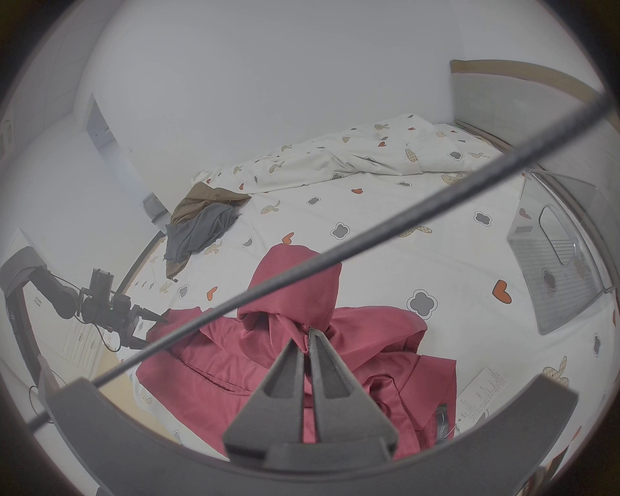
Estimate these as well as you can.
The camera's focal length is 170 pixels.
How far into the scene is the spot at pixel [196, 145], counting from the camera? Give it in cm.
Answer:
Close to 108.9 cm.
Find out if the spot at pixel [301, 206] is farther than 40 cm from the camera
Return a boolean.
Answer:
true
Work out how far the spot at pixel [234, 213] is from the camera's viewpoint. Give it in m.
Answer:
It's about 0.667 m away.
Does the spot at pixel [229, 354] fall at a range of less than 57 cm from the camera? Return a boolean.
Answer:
true
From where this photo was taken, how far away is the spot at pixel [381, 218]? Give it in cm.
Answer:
About 37.7 cm.
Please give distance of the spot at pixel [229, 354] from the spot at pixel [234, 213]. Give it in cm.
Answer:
It's about 55.9 cm.
